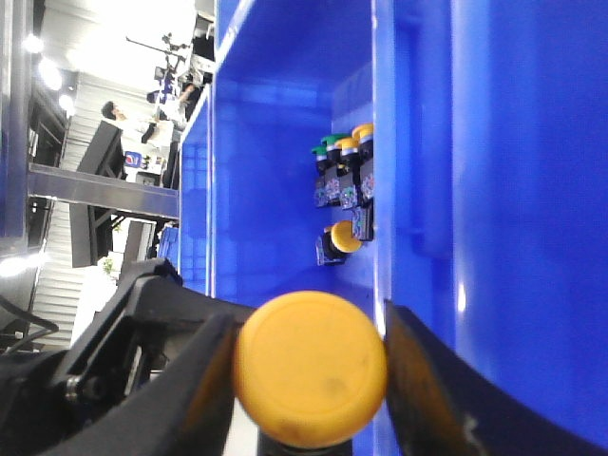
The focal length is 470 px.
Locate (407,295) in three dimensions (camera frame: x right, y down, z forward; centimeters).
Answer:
(4.2, 3.1, 18.5)

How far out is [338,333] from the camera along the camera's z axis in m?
0.113

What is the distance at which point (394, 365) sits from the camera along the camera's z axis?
103 mm

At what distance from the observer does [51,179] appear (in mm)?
963

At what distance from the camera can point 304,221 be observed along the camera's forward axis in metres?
0.598

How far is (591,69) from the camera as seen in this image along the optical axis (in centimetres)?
14.6

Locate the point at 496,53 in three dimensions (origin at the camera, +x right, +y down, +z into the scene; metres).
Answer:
(0.059, -0.050, 0.143)

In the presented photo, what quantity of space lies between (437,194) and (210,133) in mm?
443

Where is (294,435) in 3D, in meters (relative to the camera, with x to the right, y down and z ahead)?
(-0.002, 0.045, 0.098)

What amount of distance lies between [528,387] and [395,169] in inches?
3.49

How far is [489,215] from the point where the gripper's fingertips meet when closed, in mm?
67

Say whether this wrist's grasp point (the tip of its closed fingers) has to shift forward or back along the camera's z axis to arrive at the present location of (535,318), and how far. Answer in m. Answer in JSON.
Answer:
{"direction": "forward", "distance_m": 0.021}

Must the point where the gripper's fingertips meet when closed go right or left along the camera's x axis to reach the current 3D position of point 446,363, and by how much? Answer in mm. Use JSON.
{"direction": "right", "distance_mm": 23}

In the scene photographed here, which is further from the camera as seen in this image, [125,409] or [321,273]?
[321,273]

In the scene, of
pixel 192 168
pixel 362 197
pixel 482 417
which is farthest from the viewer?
pixel 192 168

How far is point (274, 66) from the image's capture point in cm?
52.2

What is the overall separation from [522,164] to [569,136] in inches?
0.76

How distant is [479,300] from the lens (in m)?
0.143

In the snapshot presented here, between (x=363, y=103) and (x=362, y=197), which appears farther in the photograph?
(x=363, y=103)

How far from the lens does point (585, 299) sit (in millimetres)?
143

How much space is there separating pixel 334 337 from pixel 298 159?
499 mm

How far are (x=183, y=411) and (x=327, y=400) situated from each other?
0.038 m

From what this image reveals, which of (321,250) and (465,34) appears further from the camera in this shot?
(321,250)

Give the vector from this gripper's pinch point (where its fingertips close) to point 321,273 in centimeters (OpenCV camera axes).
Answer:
(2.3, 4.0, 48.2)

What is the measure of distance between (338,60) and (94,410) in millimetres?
420

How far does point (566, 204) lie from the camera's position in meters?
0.142

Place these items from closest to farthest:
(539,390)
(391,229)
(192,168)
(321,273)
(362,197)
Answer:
(539,390)
(391,229)
(362,197)
(321,273)
(192,168)
